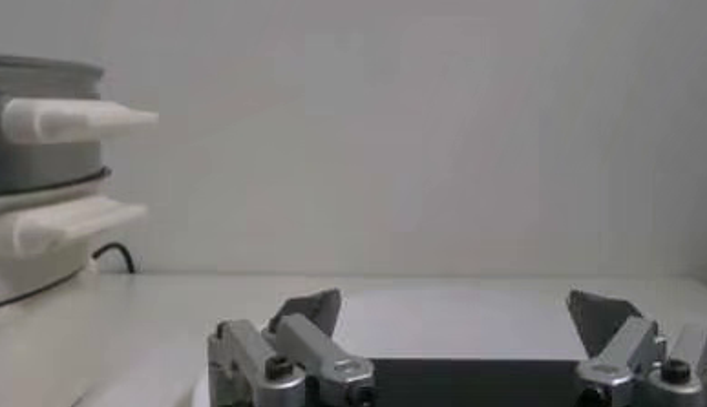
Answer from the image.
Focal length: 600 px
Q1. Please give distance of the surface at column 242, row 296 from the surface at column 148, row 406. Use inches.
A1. 8.9 in

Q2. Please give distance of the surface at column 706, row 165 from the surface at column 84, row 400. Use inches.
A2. 24.9 in

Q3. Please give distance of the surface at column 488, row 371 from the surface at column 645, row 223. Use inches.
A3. 22.7 in

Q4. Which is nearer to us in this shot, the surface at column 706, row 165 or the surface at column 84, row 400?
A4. the surface at column 84, row 400

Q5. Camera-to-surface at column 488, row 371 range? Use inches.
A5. 6.3 in

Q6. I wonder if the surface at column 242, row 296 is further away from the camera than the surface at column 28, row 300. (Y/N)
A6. Y

